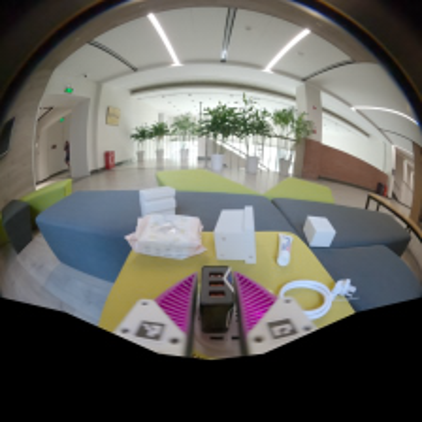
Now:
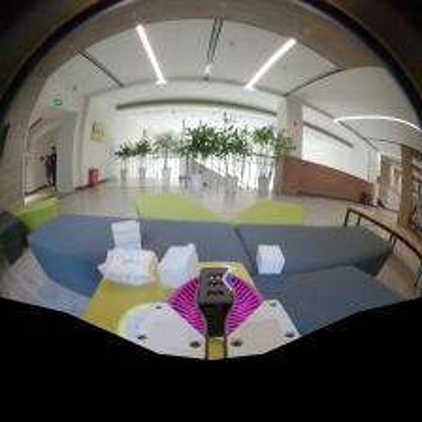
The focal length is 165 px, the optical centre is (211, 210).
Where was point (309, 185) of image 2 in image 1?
[329, 170]
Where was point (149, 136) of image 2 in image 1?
[165, 119]
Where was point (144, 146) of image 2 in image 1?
[161, 127]
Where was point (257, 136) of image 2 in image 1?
[277, 118]
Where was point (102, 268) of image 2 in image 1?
[132, 238]
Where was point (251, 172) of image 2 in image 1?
[271, 154]
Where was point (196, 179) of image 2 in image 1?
[217, 159]
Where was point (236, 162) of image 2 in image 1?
[255, 145]
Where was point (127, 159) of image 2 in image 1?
[143, 141]
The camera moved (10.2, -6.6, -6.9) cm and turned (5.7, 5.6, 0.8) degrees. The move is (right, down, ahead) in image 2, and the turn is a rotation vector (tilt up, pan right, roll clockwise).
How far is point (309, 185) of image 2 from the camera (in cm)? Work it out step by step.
In image 1: (329, 170)
Lens distortion: too large to triangulate
Depth: about 477.2 cm
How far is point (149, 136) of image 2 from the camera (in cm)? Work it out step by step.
In image 1: (165, 119)
Lens distortion: too large to triangulate
Depth: about 778.8 cm
